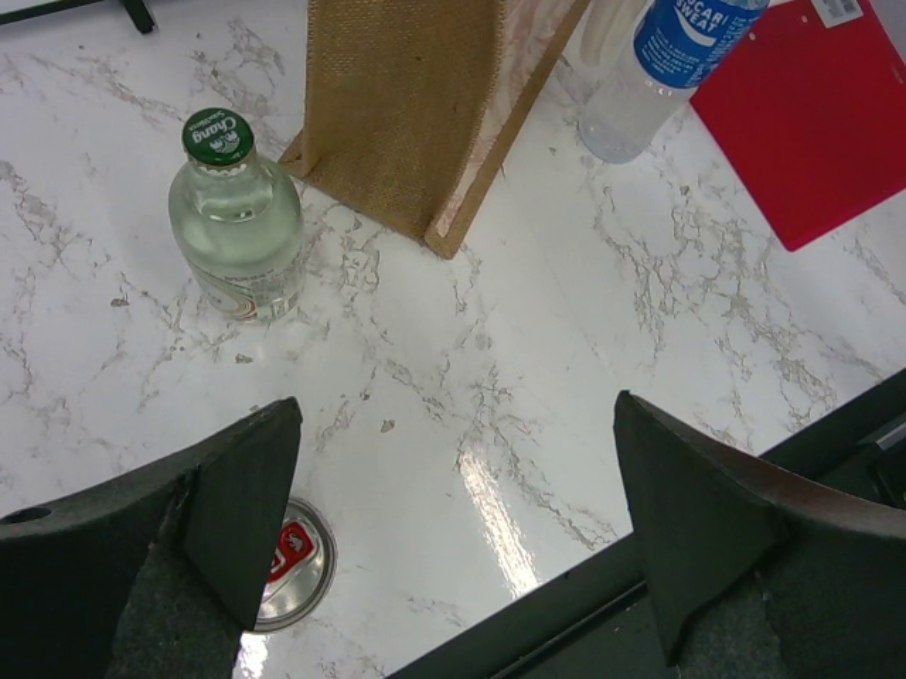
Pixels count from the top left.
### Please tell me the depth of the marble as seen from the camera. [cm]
39.4

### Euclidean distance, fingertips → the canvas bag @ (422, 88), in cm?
22.0

